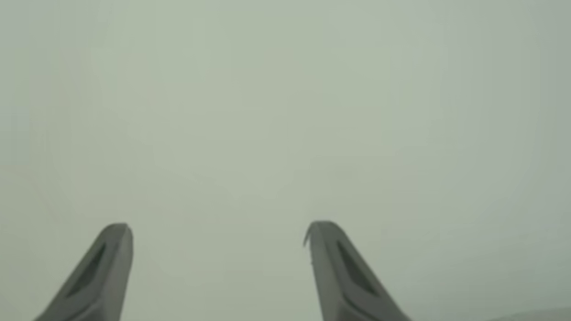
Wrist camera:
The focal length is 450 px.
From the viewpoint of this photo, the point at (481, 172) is 48.1 centimeters away.
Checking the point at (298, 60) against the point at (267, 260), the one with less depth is the point at (298, 60).
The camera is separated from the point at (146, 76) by 50.4 centimeters.
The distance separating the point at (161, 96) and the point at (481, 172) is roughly 34.2 centimeters.
